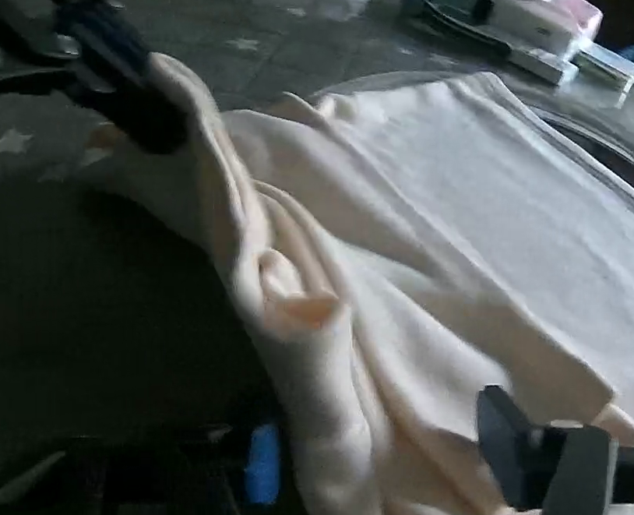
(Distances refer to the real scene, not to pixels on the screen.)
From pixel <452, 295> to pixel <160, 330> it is four inches.
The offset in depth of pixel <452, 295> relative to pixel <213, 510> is six inches.
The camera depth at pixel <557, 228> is twelve inches.
